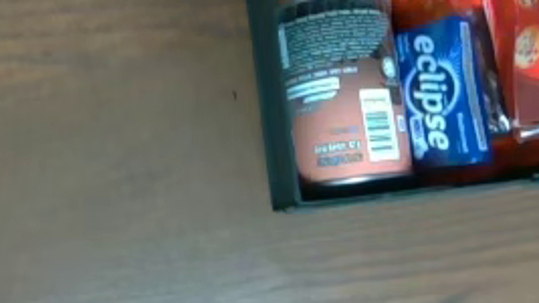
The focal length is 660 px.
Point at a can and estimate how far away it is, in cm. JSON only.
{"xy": [336, 19], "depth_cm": 33.7}
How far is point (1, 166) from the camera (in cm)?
40.5
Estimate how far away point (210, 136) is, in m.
0.40
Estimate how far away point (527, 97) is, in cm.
32.2
